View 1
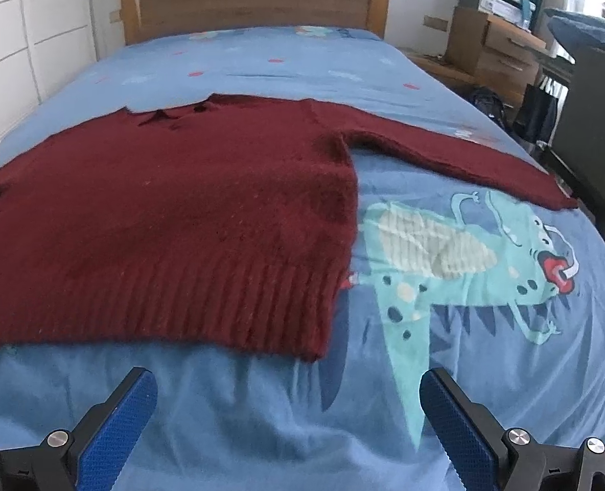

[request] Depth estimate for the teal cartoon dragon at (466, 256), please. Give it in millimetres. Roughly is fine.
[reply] 295
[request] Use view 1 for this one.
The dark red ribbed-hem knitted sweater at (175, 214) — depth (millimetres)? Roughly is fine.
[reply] 290
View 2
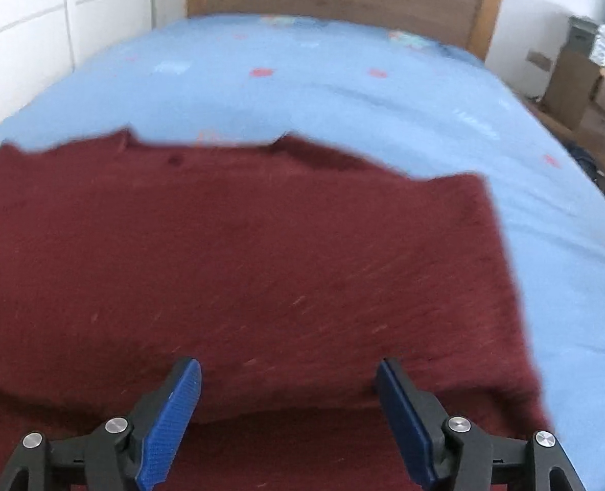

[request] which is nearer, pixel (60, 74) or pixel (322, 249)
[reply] pixel (322, 249)
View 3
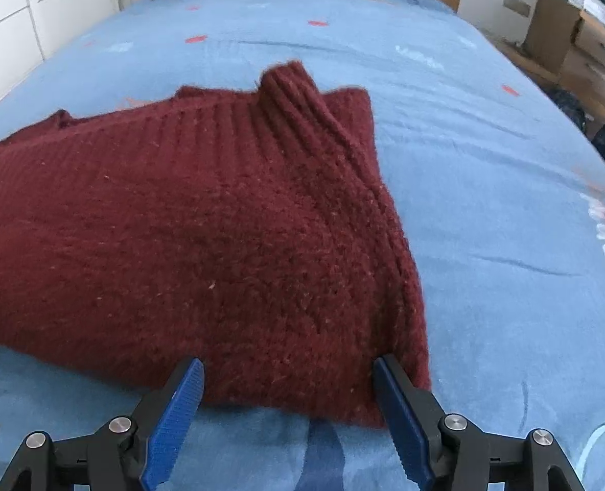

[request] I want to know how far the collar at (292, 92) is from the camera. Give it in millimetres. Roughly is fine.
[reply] 196
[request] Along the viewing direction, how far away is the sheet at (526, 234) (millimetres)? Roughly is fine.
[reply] 200
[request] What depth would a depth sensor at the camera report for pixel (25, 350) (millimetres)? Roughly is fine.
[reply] 112
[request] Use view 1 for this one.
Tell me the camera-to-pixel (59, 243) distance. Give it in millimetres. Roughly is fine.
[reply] 260
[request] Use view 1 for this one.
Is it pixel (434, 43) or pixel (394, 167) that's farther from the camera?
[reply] pixel (434, 43)
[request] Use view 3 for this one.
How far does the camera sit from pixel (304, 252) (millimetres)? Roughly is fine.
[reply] 133
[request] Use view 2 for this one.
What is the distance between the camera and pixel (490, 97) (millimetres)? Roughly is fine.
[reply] 632
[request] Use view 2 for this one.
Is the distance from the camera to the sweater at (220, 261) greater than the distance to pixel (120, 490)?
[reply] yes
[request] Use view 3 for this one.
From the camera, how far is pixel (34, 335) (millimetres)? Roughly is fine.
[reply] 110
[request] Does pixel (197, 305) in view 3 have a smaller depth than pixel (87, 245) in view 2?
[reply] yes
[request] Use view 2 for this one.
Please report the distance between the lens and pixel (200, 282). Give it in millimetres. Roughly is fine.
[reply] 143
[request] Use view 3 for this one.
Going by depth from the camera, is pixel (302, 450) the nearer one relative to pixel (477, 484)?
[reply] no
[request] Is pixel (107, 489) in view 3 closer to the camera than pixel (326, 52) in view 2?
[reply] yes
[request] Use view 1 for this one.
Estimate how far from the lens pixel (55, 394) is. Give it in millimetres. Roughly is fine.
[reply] 171
